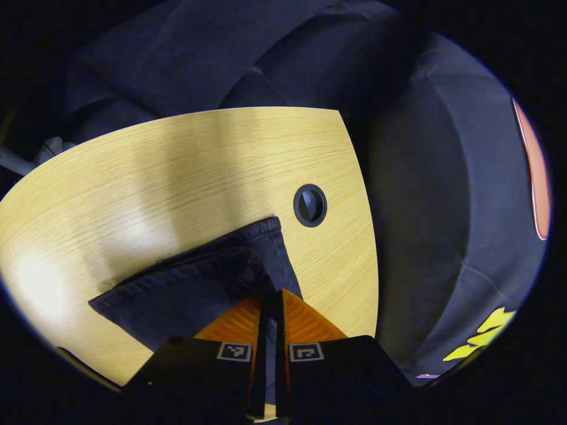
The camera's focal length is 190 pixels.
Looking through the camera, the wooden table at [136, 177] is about 11.2 centimetres away.
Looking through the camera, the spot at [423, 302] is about 26.4 centimetres away.
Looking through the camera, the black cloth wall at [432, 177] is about 20.8 centimetres away.
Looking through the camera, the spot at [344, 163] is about 26.7 centimetres away.
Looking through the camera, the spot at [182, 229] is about 13.6 centimetres away.
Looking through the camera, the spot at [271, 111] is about 19.2 centimetres away.
